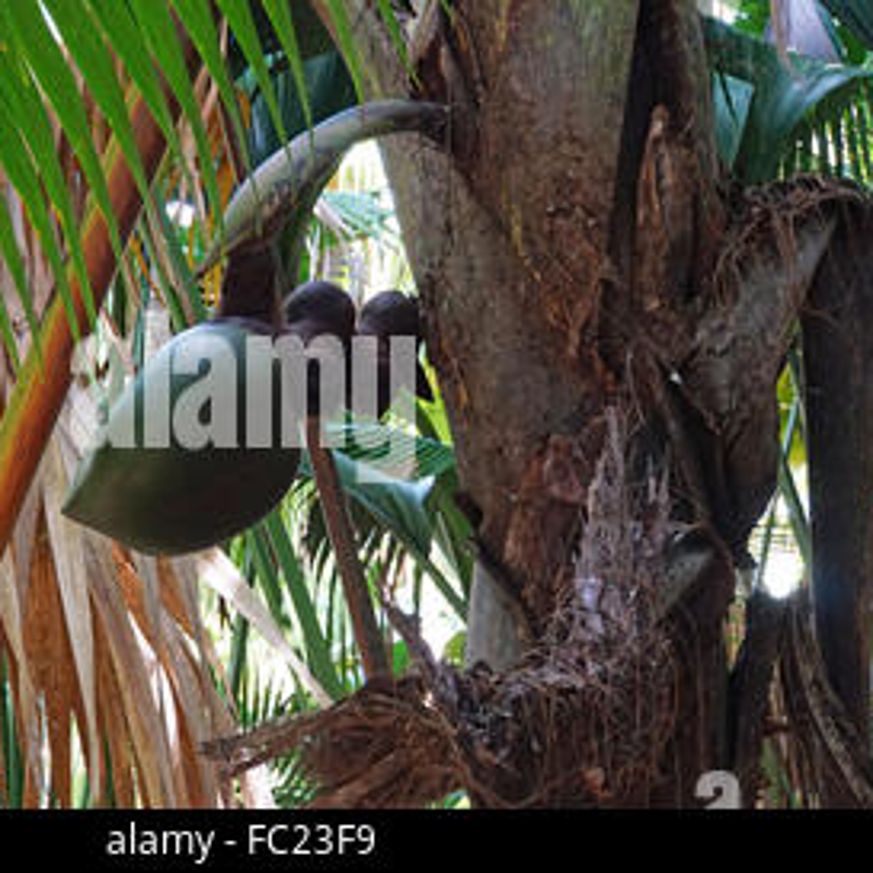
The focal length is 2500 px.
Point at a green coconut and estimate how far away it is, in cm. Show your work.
Pixel: (193, 446)
Opposite edges: (116, 538), (270, 346)
Span in the image = sqrt((270 - 116)^2 + (538 - 346)^2) = 246 px
Real span ≈ 33.0 cm
Distance from the camera = focal length * real span / span in the image = 2500 * 33.0 / 246 = 335.4 cm
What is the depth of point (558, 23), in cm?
341.5
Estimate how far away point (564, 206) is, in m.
3.380
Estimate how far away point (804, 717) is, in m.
3.404
